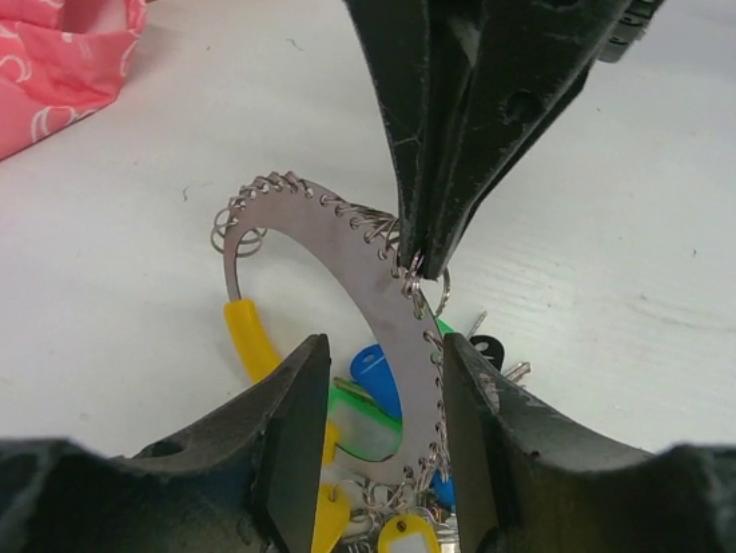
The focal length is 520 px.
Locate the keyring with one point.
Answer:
(358, 278)

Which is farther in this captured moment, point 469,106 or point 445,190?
point 445,190

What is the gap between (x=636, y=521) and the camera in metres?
0.038

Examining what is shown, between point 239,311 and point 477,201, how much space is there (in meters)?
0.129

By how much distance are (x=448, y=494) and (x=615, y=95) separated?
253mm

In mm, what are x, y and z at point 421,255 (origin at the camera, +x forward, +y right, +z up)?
(161, 17, 6)

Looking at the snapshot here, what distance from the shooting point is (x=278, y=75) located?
333mm

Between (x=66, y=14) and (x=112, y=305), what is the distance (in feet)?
0.586

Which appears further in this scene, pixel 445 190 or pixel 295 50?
pixel 295 50

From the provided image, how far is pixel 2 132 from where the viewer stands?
303mm

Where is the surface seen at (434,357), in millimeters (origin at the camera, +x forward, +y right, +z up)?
(169, 22, -26)

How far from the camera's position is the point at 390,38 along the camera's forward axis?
102 millimetres

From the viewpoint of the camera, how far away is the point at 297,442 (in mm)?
94

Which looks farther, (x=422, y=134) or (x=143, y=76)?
(x=143, y=76)

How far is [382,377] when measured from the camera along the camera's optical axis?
21.0cm

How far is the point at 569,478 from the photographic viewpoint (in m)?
0.042

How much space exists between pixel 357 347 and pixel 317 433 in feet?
0.394

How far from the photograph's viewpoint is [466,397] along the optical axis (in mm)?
98
